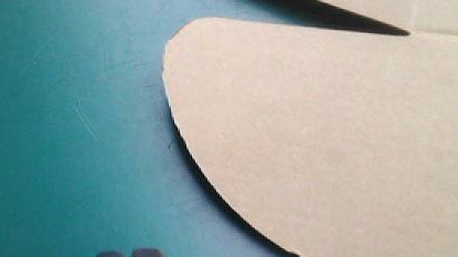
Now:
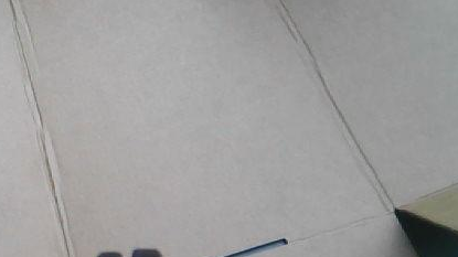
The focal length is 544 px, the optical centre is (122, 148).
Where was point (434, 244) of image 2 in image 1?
out of view
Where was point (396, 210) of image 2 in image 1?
out of view
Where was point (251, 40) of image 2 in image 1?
out of view
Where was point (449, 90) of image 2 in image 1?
out of view
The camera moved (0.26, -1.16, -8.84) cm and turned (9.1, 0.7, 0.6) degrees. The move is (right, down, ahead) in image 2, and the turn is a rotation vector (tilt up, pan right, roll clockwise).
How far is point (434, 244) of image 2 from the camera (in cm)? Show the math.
Match in image 1: out of view, so can't triangulate
Estimated depth: about 27.9 cm
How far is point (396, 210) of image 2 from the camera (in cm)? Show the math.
Match in image 1: out of view, so can't triangulate
Estimated depth: about 28.9 cm
